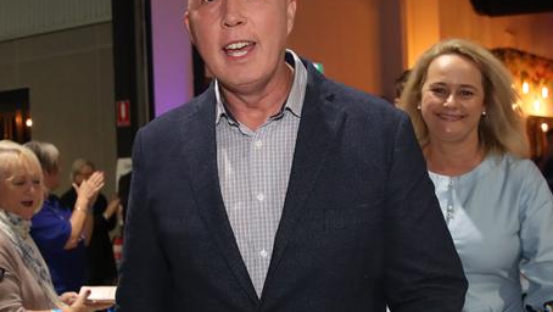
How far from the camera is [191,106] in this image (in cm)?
158

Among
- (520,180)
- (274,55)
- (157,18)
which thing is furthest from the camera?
(157,18)

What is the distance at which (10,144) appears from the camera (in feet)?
10.8

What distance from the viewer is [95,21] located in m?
8.70

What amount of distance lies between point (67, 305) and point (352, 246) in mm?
1889

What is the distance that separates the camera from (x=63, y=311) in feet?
9.27

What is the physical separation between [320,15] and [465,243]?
21.2ft

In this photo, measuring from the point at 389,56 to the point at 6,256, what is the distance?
734cm

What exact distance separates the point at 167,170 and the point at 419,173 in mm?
468

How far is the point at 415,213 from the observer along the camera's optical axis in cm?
139

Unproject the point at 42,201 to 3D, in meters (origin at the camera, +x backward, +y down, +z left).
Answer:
(-3.15, 0.18, 0.92)

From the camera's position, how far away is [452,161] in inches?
92.6

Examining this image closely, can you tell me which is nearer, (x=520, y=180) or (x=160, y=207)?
(x=160, y=207)

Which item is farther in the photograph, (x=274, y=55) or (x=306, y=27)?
(x=306, y=27)

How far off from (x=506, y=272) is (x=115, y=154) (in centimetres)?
693

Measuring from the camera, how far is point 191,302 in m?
1.44

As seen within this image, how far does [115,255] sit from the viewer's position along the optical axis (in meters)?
6.12

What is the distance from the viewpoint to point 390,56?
9.57m

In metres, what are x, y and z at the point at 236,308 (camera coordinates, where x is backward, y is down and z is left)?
(-1.38, 0.27, 0.07)

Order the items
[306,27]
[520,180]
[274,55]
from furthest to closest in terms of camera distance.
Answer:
1. [306,27]
2. [520,180]
3. [274,55]

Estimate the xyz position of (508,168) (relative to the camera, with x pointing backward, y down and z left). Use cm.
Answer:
(-224, 4, -67)

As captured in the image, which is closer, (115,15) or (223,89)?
(223,89)

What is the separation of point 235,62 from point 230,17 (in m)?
0.08
